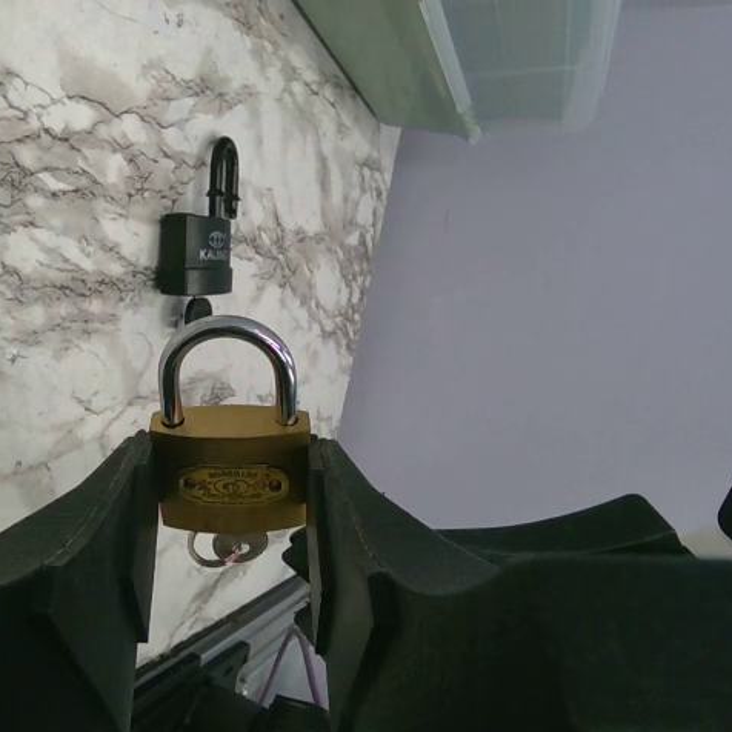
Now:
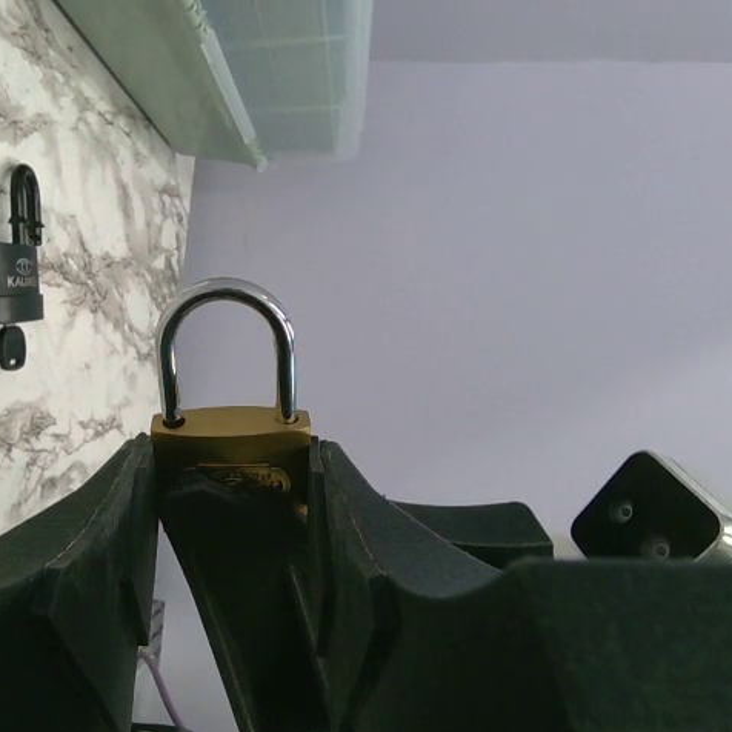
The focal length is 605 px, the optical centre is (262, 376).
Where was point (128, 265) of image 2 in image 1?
[321, 240]
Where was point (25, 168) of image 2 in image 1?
[226, 141]
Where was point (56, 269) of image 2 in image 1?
[248, 243]
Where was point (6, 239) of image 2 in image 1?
[203, 211]
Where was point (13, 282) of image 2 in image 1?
[205, 255]
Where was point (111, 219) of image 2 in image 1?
[308, 193]
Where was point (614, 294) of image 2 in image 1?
out of view
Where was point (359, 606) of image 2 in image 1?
on the gripper
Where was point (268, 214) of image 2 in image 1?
[476, 190]
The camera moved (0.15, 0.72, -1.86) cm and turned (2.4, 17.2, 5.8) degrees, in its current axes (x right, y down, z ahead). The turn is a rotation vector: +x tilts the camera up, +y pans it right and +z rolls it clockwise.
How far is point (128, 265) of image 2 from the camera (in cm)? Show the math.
Match in image 1: (321, 240)
Lens distortion: small
Corrected for the turn = (321, 240) rotated by (-2.4, -17.2, -5.8) degrees = (125, 268)
Parallax in x = 125 − 128 = -3 px, too small to triangulate
Depth by eye ≈ 60.2 cm
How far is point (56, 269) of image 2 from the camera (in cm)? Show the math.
Match in image 1: (248, 243)
Lens distortion: small
Corrected for the turn = (248, 243) rotated by (-2.4, -17.2, -5.8) degrees = (47, 274)
Parallax in x = 47 − 56 = -9 px, too small to triangulate
Depth by eye ≈ 46.1 cm
